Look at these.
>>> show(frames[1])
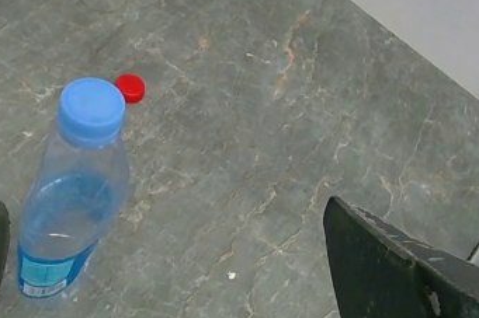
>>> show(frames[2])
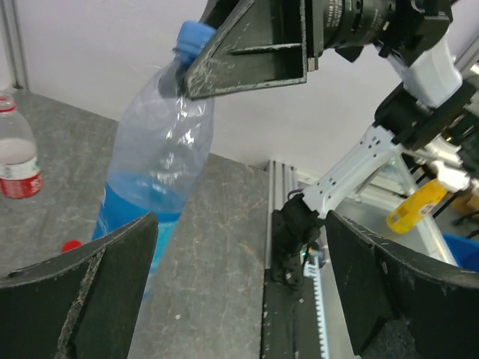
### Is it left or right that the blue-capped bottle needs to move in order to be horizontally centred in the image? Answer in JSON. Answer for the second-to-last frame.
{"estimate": "right"}

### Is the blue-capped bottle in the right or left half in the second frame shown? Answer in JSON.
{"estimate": "left"}

